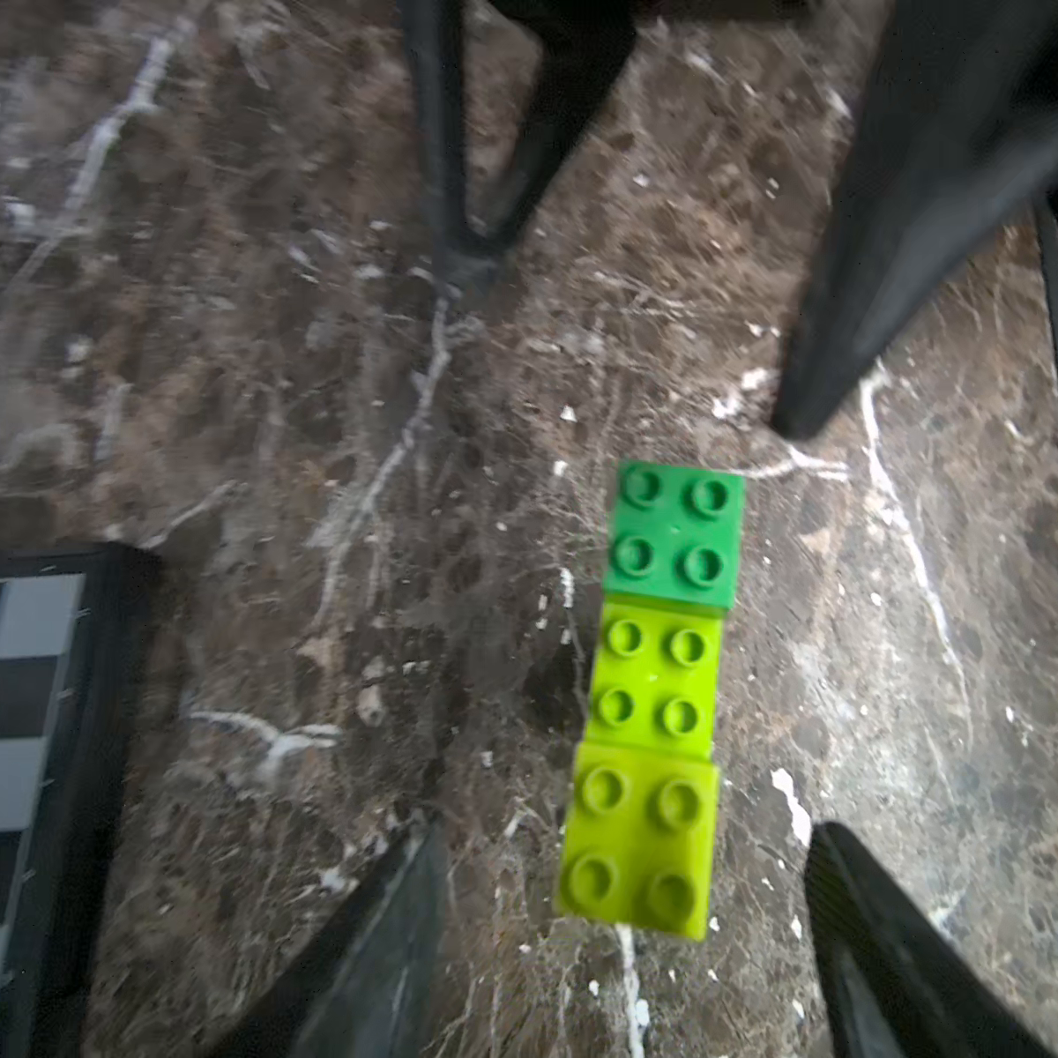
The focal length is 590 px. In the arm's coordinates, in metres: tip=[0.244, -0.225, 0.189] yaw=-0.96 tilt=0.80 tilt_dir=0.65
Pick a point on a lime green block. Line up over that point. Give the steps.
Lime green block: at (643, 799)
Spot straight below the gripper: (621, 821)
Error right in the image: about 0.004 m
Error up in the image: about 0.004 m
Image right, in the arm's axes = (cos(yaw), sin(yaw)) = (cos(-0.96), sin(-0.96)) = (0.574, -0.819)
Image up, in the arm's axes = (-sin(yaw), cos(yaw)) = (0.819, 0.574)
Move = error right * image right + error up * image up = 0.004 * (0.574, -0.819) + 0.004 * (0.819, 0.574) = (0.006, -0.001) m
Goal = tip + move = (0.244, -0.225) + (0.006, -0.001) = (0.250, -0.226) m
Length of the move = sqrt(0.006^2 + (-0.001)^2) = 0.006 m
Lined up before the move (within 0.02 m)? 0.006 < 0.02, so yes
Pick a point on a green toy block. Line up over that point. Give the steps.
Green toy block: at (678, 509)
Spot straight below the gripper: (621, 821)
Error right in the image: about 0.015 m
Error up in the image: about 0.064 m
Image right, in the arm's axes = (cos(yaw), sin(yaw)) = (cos(-0.96), sin(-0.96)) = (0.574, -0.819)
Image up, in the arm's axes = (-sin(yaw), cos(yaw)) = (0.819, 0.574)
Move = error right * image right + error up * image up = 0.015 * (0.574, -0.819) + 0.064 * (0.819, 0.574) = (0.061, 0.024) m
Goal = tip + move = (0.244, -0.225) + (0.061, 0.024) = (0.305, -0.201) m
Length of the move = sqrt(0.061^2 + 0.024^2) = 0.066 m
Lined up before the move (within 0.02 m)? 0.066 >= 0.02, so no
